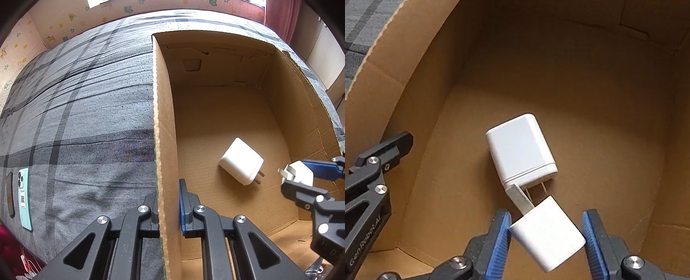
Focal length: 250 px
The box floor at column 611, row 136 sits 19.9cm from the camera.
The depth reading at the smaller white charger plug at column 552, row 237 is 10.5cm.
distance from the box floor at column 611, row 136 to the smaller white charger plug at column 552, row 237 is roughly 12.4cm
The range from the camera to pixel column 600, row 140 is 20.0cm.
